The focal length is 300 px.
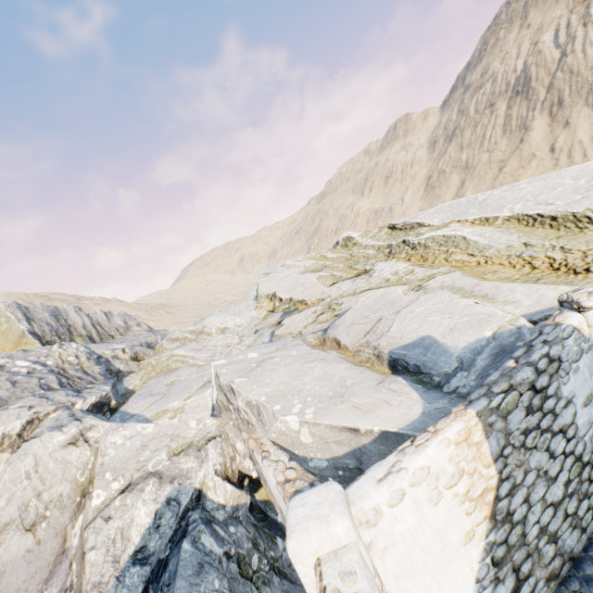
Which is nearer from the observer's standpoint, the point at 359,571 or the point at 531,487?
the point at 359,571

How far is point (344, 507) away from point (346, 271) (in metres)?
10.4

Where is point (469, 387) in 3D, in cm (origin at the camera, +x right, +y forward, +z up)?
(316, 542, -167)

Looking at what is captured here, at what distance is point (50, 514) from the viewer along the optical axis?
6117 millimetres

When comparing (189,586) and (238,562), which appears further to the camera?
(238,562)

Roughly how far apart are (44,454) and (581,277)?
14.4m

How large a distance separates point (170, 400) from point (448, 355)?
8.68 meters

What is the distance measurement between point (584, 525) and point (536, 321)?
373 centimetres

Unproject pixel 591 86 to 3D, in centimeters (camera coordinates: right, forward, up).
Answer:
(3378, 3394, 2402)

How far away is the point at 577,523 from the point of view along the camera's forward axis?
4602mm

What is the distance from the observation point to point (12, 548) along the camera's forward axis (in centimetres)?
587

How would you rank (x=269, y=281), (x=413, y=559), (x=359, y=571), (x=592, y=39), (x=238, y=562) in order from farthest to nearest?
1. (x=592, y=39)
2. (x=269, y=281)
3. (x=238, y=562)
4. (x=413, y=559)
5. (x=359, y=571)

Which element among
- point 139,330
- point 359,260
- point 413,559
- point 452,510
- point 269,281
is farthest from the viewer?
point 139,330

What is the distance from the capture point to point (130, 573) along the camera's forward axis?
4922 mm

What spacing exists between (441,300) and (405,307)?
32.4 inches

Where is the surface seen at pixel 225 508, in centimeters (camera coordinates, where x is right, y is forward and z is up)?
(-136, 570, -407)

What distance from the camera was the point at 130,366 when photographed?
673 inches

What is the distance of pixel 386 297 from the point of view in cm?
791

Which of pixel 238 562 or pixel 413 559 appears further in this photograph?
pixel 238 562

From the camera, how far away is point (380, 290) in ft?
34.9

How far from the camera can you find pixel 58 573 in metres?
5.44

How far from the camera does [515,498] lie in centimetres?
415

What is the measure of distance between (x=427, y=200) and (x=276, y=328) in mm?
52104
